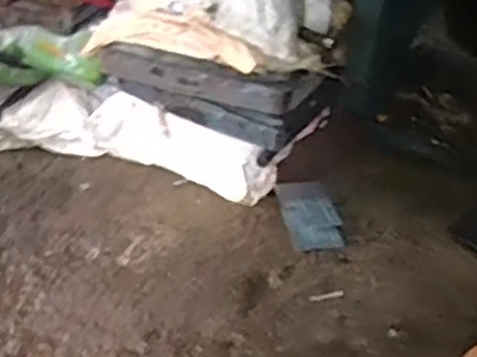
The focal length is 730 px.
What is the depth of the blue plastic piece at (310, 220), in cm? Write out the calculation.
Edges: (302, 181), (322, 250)
Real span ≈ 13.9 cm
Apparent span = sqrt((322 - 302)^2 + (250 - 181)^2) = 72 px
Depth = focal length * real span / apparent span = 730 * 13.9 / 72 = 140.9 cm
